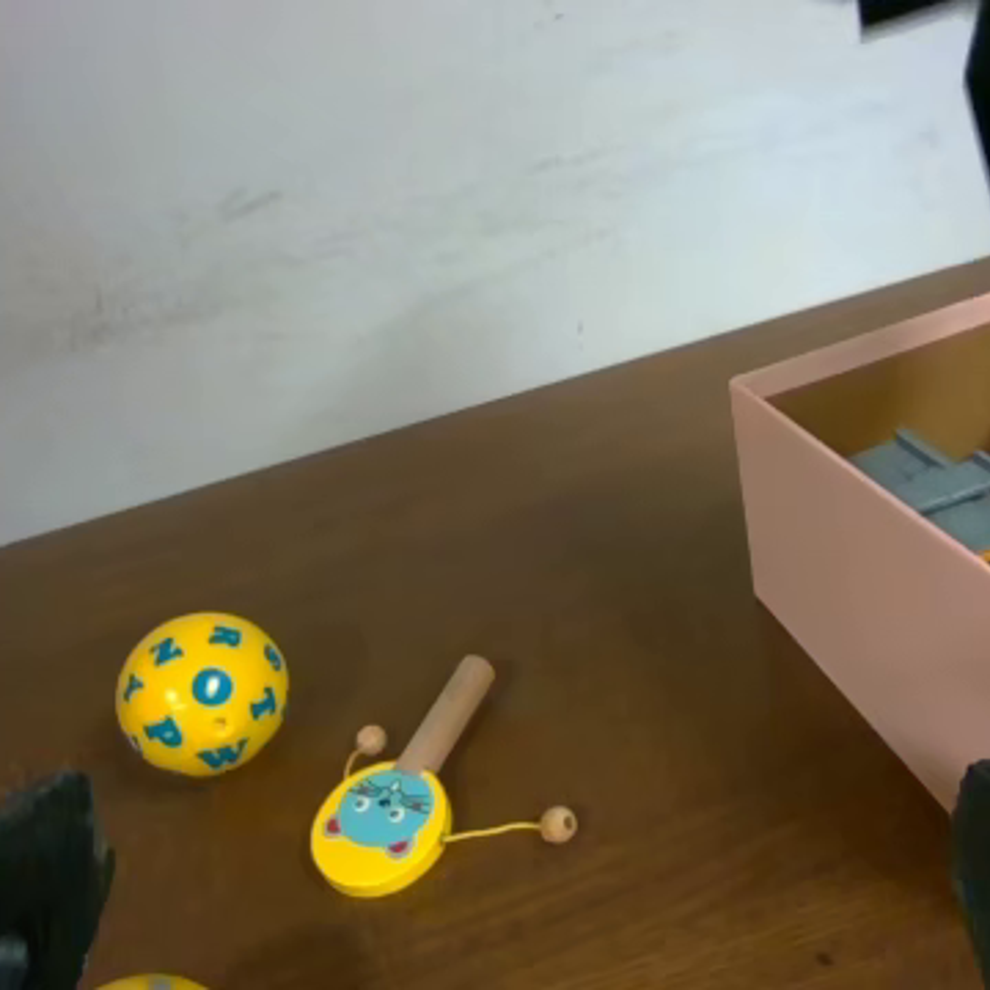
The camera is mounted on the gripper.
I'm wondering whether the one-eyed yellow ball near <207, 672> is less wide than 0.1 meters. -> Yes.
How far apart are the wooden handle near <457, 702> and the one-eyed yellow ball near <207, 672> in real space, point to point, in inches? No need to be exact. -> 4 inches or so.
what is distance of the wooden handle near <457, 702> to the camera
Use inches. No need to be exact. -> 14 inches.
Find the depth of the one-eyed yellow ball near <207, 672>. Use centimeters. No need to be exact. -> That's 33 centimeters.
